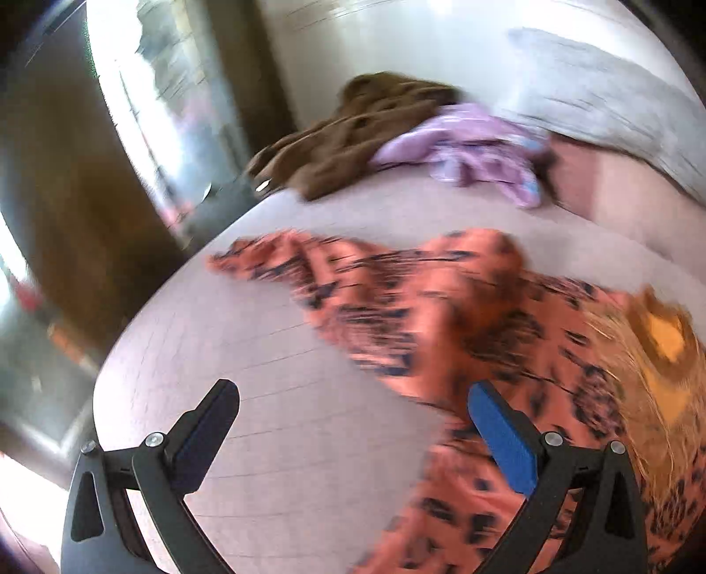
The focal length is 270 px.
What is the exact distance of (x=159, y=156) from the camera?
53.2 centimetres

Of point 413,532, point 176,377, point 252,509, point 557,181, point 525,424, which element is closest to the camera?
point 525,424

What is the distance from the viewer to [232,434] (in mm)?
207

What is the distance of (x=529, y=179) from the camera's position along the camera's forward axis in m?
0.324

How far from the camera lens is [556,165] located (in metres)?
0.348

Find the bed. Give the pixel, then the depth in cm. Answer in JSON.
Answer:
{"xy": [274, 424], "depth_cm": 21.1}

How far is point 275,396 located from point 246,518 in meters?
0.116

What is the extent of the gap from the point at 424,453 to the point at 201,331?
0.931 feet

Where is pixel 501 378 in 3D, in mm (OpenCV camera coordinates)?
(115, 58, 181)

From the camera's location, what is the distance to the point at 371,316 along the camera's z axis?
0.701ft

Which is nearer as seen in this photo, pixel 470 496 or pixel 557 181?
pixel 470 496

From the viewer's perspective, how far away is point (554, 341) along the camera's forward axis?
19.1 cm

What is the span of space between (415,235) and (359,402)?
0.235 m

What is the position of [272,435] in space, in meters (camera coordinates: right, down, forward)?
(-0.068, 0.112, 0.204)

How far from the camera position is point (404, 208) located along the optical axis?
399mm

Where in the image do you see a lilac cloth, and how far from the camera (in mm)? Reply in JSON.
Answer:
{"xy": [477, 150], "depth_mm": 337}

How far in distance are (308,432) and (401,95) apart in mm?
770

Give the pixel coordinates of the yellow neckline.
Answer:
(666, 340)

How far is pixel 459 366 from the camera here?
16.7cm

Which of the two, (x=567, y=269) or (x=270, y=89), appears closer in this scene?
(x=567, y=269)

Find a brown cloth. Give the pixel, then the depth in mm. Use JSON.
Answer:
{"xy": [353, 133], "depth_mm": 459}
